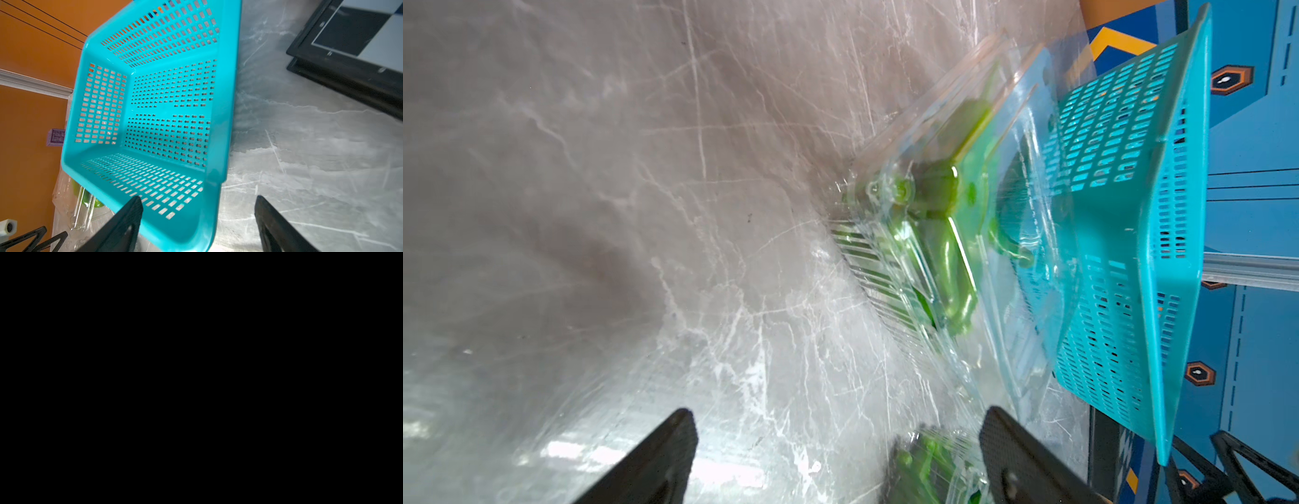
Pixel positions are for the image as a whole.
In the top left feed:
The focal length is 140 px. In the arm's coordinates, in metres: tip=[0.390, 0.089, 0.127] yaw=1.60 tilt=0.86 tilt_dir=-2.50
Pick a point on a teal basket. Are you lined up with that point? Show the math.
Teal basket: pixel (222, 108)
Spot straight below the gripper: (206, 199)
Offset right in the picture ~ 0.016 m
Offset up in the picture ~ 0.063 m
Picture right, in the arm's axes = (cos(yaw), sin(yaw)) = (cos(1.60), sin(1.60)) = (-0.029, 1.000)
Picture up, in the arm's axes = (-sin(yaw), cos(yaw)) = (-1.000, -0.029)
Move = offset right * picture right + offset up * picture up = 0.016 * (-0.029, 1.000) + 0.063 * (-1.000, -0.029) = (-0.063, 0.014) m
Target = tip + move = (0.390, 0.089) + (-0.063, 0.014) = (0.327, 0.103) m
Length of the move = sqrt((-0.063)**2 + 0.014**2) = 0.065 m
Lined up (within 0.02 m)? 0.065 >= 0.02, so no
